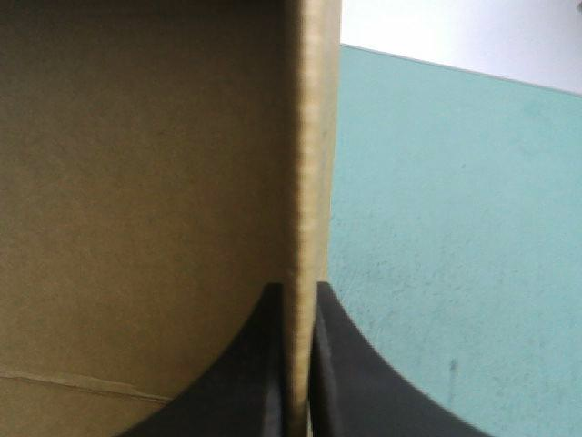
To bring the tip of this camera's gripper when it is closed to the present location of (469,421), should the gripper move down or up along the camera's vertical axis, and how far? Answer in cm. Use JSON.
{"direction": "down", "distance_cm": 16.2}

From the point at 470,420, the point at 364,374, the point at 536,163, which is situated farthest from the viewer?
the point at 536,163

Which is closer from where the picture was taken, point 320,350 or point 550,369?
point 320,350

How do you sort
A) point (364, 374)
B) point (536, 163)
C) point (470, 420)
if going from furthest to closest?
point (536, 163), point (470, 420), point (364, 374)

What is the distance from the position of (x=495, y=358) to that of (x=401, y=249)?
12.7cm

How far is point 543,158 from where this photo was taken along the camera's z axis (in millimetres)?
513

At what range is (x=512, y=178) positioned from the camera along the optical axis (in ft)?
1.634

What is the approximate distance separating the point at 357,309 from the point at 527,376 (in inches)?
6.40

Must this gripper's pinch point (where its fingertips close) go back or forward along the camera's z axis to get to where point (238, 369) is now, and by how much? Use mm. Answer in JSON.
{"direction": "back", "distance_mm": 44}

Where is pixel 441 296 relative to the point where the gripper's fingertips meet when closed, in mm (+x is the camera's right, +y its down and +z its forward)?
(145, 64, 315)

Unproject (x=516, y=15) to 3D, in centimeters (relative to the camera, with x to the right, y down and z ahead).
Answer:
(30.0, -24.0, 60.0)

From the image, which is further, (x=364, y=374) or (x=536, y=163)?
(x=536, y=163)

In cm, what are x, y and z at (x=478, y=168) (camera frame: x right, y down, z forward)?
(20.9, -3.1, 50.0)

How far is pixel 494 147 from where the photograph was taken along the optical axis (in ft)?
1.686

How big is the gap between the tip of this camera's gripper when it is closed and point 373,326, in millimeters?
321

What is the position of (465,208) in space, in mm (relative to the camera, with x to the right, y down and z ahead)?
(185, 12, 477)

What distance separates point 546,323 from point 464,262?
9.1 centimetres

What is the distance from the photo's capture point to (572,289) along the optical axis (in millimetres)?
450

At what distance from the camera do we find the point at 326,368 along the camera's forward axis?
7.9cm

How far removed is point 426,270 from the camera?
1.463 feet

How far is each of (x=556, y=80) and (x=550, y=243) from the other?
22.2cm

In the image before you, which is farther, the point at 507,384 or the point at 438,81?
the point at 438,81

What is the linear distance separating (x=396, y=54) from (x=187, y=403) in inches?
21.72

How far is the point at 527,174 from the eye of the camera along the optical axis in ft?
1.648

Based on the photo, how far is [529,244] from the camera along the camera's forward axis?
46.7cm

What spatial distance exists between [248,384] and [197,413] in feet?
0.037

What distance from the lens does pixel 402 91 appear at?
1.760 feet
